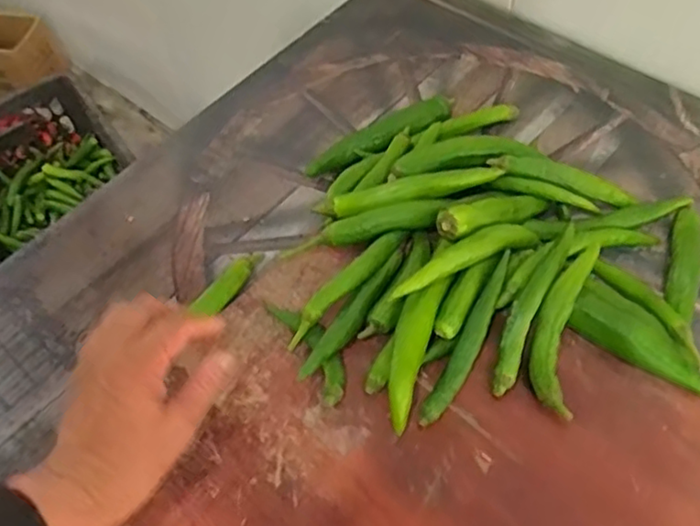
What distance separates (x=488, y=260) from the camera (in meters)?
0.479

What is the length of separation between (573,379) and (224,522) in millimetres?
256

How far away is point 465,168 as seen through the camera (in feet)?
1.754

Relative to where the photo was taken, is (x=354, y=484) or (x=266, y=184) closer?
(x=354, y=484)

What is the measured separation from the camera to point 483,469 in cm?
42.8

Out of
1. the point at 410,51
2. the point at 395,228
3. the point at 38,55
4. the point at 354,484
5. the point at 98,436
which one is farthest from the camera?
the point at 38,55

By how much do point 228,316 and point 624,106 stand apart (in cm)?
41.5

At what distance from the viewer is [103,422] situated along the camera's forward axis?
0.350 m

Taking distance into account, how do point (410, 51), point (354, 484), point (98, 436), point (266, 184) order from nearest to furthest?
point (98, 436), point (354, 484), point (266, 184), point (410, 51)

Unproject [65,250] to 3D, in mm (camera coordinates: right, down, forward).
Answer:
(-249, -11, 574)

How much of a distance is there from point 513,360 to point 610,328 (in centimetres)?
7.1

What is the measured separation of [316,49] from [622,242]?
38.2cm

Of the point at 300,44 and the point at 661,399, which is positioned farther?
the point at 300,44

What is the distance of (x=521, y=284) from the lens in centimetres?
46.5

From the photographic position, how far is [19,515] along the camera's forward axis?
327mm

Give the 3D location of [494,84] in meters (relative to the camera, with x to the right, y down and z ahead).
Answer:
(0.145, -0.180, 0.654)

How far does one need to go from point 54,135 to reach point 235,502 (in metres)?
1.568

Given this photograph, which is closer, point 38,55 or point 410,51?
point 410,51

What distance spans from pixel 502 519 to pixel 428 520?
0.047 meters

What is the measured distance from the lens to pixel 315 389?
0.467 meters

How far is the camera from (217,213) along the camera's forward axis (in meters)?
0.583

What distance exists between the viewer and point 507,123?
0.614 meters

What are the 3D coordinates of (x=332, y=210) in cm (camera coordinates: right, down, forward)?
(-1.4, -4.3, 52.7)
